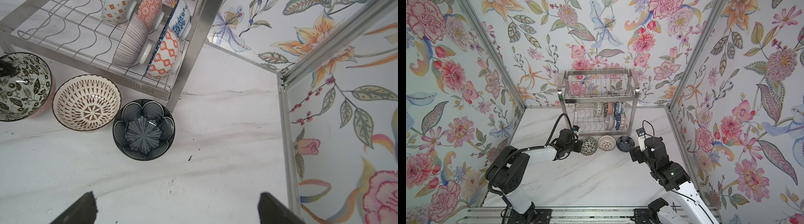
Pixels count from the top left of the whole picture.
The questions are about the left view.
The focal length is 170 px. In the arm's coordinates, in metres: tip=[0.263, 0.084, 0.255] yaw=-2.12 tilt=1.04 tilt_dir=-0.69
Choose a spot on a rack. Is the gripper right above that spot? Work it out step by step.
Rack: pixel (140, 88)
Where the gripper would land: (141, 212)
Error right in the picture ~ -0.028 m
Error up in the picture ~ 0.210 m
Picture right, in the arm's axes = (cos(yaw), sin(yaw)) = (cos(-2.12), sin(-2.12)) = (-0.522, -0.853)
Picture up, in the arm's axes = (-sin(yaw), cos(yaw)) = (0.853, -0.522)
Move = error right * picture right + error up * picture up = -0.028 * (-0.522, -0.853) + 0.210 * (0.853, -0.522) = (0.194, -0.086) m
Goal = tip + move = (0.263, 0.084) + (0.194, -0.086) = (0.457, -0.002) m
Length of the move = sqrt(0.194**2 + (-0.086)**2) = 0.212 m
Lined up (within 0.02 m)? 0.212 >= 0.02, so no
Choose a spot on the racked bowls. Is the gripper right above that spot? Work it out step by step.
Racked bowls: pixel (130, 42)
Where the gripper would land: (141, 212)
Error right in the picture ~ -0.056 m
Error up in the picture ~ 0.262 m
Picture right, in the arm's axes = (cos(yaw), sin(yaw)) = (cos(-2.12), sin(-2.12)) = (-0.522, -0.853)
Picture up, in the arm's axes = (-sin(yaw), cos(yaw)) = (0.853, -0.522)
Move = error right * picture right + error up * picture up = -0.056 * (-0.522, -0.853) + 0.262 * (0.853, -0.522) = (0.253, -0.089) m
Goal = tip + move = (0.263, 0.084) + (0.253, -0.089) = (0.516, -0.005) m
Length of the move = sqrt(0.253**2 + (-0.089)**2) = 0.268 m
Lined up (within 0.02 m)? 0.268 >= 0.02, so no
